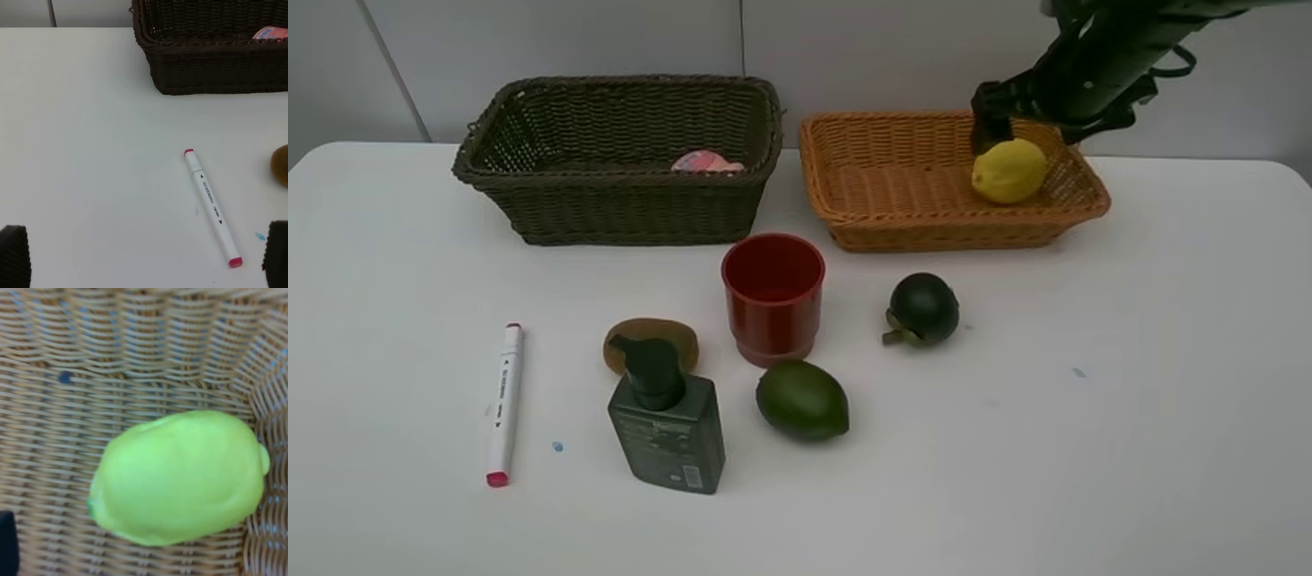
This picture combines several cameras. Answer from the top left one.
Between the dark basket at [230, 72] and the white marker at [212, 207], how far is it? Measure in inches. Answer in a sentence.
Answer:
The vector from the white marker at [212, 207] to the dark basket at [230, 72] has a length of 8.2 inches.
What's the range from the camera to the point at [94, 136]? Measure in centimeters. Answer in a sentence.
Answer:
Relative to the camera, the point at [94, 136] sits at a depth of 49.6 centimeters.
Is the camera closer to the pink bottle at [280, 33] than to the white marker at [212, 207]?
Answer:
no
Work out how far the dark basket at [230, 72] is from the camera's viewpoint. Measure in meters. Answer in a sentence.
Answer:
Relative to the camera, the dark basket at [230, 72] sits at a depth of 0.518 meters.
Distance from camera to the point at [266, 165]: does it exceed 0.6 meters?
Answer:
no
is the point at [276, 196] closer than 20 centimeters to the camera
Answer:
no
